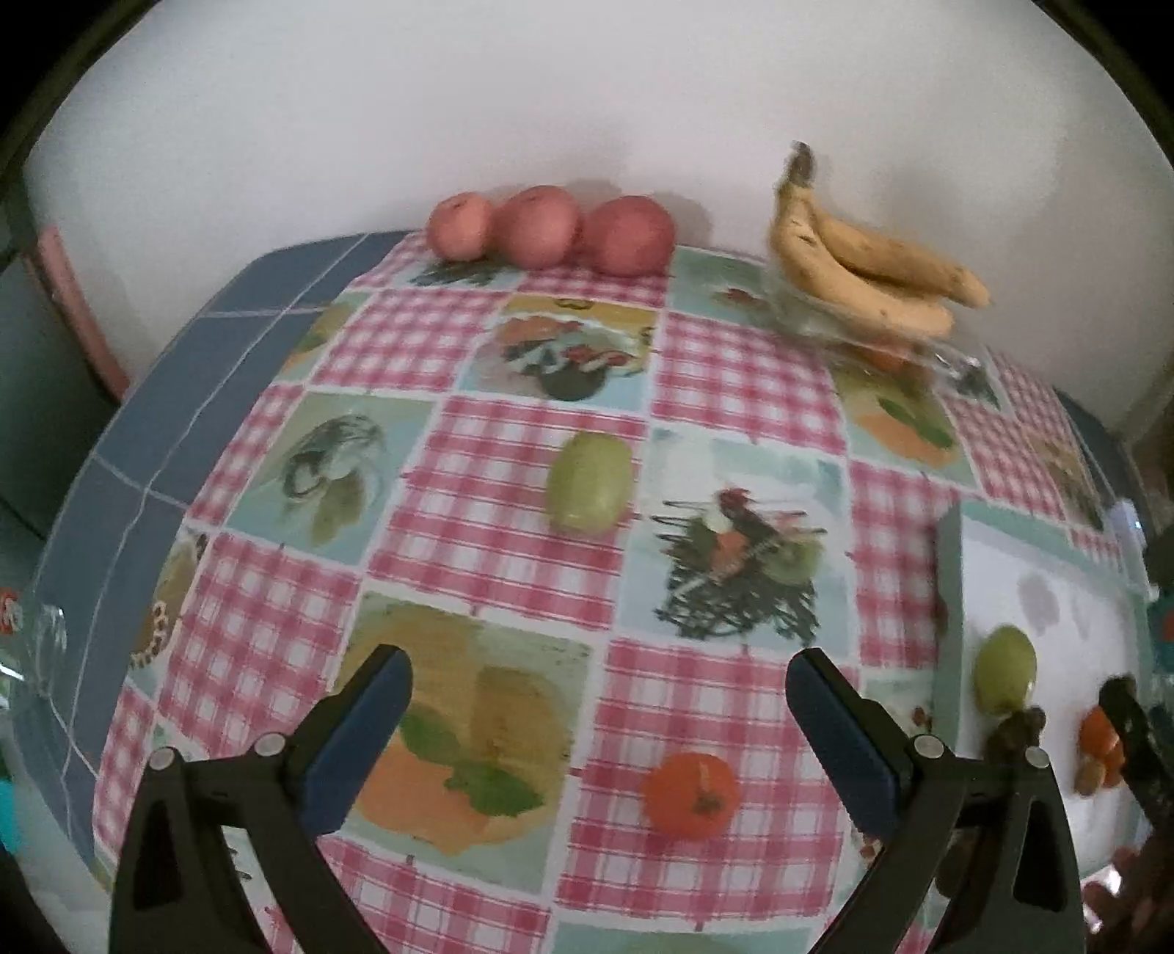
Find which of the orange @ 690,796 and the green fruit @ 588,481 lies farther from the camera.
Farther: the green fruit

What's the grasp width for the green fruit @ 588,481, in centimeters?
4 centimeters

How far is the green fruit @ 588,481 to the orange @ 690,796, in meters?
Looks like 0.14 meters.

